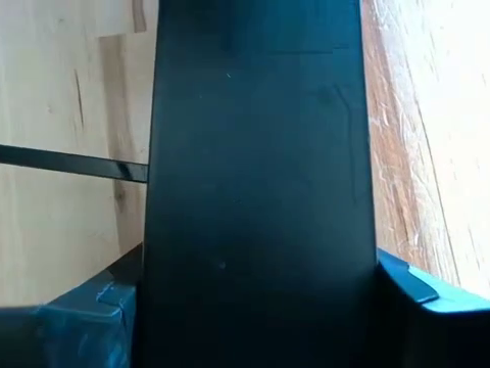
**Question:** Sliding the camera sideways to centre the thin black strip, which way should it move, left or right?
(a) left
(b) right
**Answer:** a

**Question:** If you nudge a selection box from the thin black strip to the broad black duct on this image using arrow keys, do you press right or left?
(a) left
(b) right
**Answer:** b

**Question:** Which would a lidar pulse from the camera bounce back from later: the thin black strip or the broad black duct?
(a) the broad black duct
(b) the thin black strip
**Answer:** b

